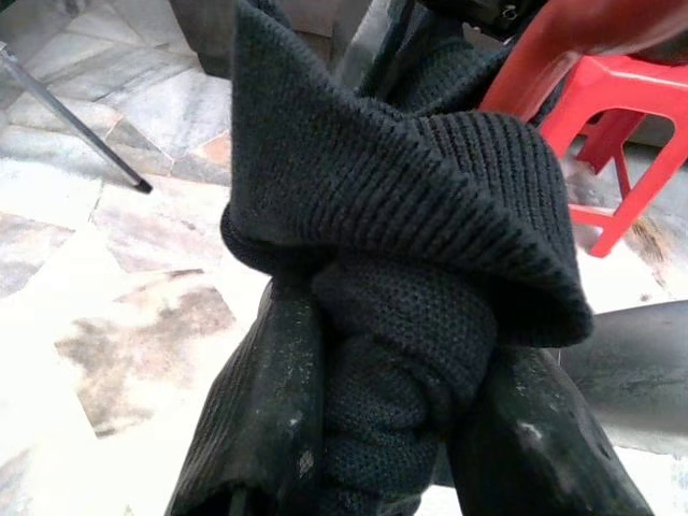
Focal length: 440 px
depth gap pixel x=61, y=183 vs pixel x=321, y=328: 95.3 centimeters
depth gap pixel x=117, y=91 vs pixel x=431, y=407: 114.9 centimeters
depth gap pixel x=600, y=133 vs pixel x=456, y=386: 111.0 centimeters
